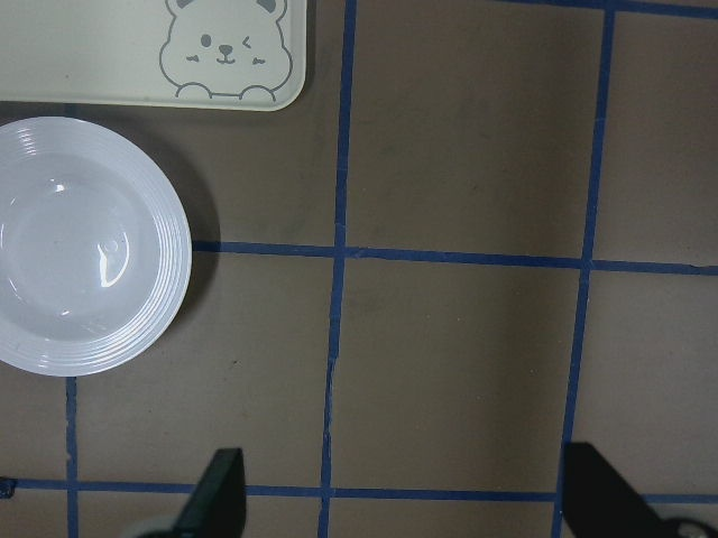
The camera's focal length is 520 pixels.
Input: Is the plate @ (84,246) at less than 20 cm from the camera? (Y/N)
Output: N.
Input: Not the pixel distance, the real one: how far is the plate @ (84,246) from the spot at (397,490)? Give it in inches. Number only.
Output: 15.0
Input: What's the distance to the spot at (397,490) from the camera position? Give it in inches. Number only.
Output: 20.5
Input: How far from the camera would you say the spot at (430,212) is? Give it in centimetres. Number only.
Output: 48.9
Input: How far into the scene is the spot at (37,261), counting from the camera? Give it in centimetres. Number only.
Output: 46.8
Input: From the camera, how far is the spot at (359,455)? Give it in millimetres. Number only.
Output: 514
